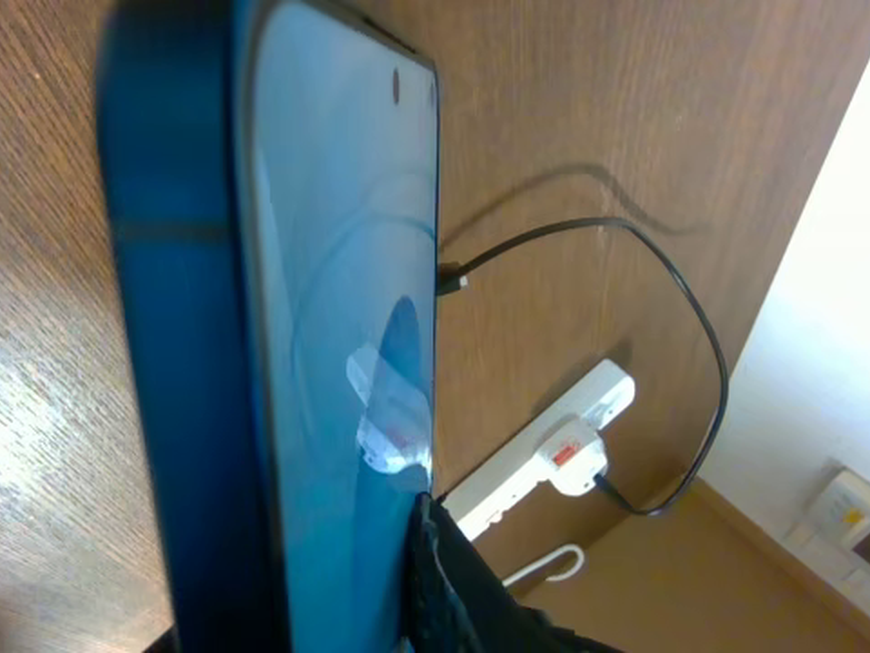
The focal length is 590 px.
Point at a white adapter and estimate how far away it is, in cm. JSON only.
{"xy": [557, 452], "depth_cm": 45.4}
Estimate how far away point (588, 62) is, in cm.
27.9
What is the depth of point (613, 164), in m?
0.336
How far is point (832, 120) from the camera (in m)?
0.442
